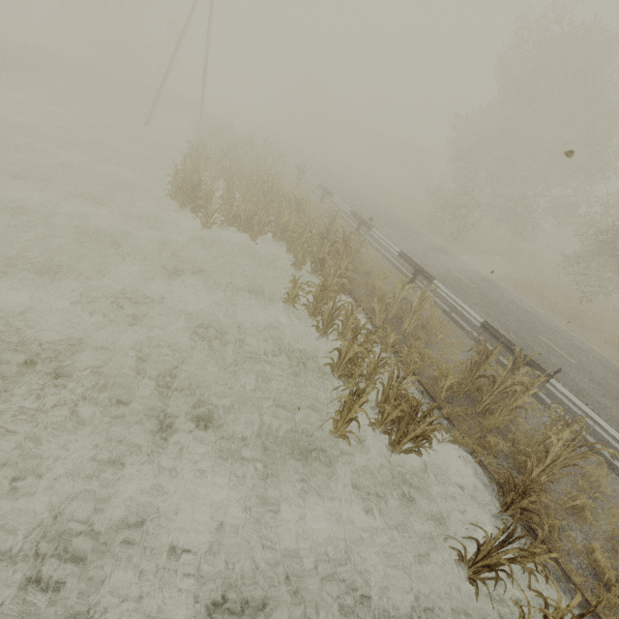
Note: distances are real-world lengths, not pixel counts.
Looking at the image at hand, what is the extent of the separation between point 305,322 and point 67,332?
5.75m

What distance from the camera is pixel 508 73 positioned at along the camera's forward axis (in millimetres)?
23047

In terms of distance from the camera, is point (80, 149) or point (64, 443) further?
point (80, 149)

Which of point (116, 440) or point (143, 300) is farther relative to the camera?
point (143, 300)

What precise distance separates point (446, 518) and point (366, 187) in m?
31.1

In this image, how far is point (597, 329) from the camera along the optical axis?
16.7 meters

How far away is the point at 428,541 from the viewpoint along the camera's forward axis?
5254 millimetres

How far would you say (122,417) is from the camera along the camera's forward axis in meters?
5.35

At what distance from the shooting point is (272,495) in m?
5.07

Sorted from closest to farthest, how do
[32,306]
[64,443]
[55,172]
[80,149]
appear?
[64,443] < [32,306] < [55,172] < [80,149]

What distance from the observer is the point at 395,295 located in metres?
9.02

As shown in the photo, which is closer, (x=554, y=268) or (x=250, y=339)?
(x=250, y=339)

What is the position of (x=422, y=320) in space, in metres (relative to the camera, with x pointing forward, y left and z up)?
(10.05, -3.66, -0.36)

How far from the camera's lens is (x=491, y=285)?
16141mm

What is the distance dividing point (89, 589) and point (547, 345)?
1429 centimetres

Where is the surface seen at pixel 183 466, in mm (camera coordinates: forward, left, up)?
(5000, 2039, -2539)

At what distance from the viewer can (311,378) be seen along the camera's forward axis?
757 cm

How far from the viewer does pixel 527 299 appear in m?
16.9

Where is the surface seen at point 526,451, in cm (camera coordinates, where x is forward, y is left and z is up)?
(645, -453, -295)

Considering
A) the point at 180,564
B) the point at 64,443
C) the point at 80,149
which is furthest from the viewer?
the point at 80,149

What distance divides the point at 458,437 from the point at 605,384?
8056 millimetres

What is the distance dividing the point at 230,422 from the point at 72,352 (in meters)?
3.41

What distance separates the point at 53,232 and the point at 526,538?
13504 mm
